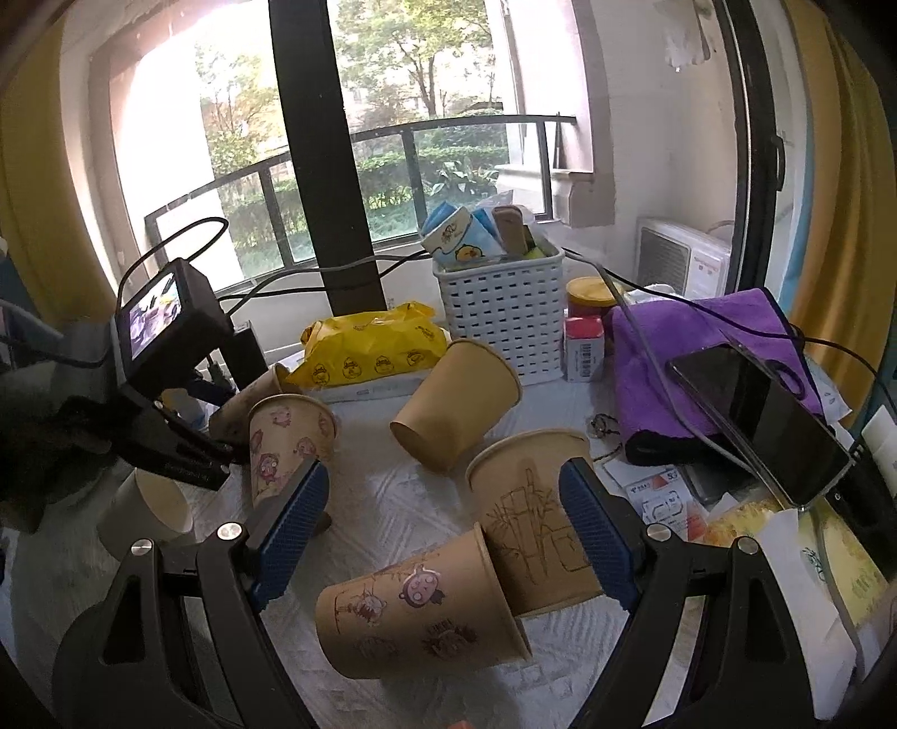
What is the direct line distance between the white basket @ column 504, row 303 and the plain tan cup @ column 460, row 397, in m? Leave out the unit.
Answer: 0.083
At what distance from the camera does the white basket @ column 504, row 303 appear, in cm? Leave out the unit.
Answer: 25.7
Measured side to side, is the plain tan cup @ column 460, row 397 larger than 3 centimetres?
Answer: Yes.
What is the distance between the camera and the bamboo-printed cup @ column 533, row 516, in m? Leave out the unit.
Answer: 0.137
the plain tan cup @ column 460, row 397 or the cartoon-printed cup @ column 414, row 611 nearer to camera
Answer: cartoon-printed cup
